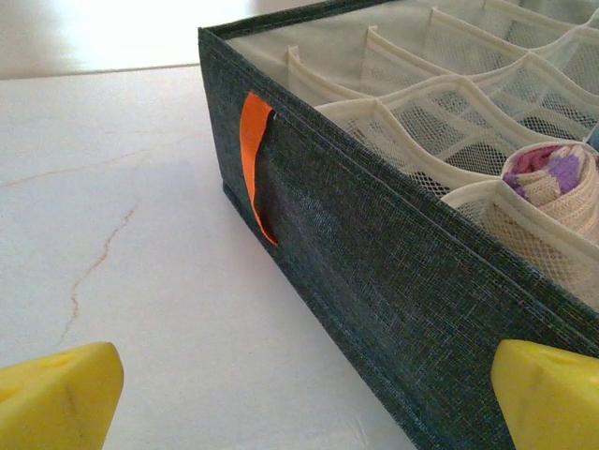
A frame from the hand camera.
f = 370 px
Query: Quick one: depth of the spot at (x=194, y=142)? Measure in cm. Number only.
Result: 30.2
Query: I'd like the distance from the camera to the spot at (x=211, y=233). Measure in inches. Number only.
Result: 9.2
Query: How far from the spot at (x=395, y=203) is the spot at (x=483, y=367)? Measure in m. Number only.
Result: 0.056
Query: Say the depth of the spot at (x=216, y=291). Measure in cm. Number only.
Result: 20.5
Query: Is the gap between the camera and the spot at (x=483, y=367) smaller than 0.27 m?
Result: Yes
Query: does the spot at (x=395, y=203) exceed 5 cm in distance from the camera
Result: Yes
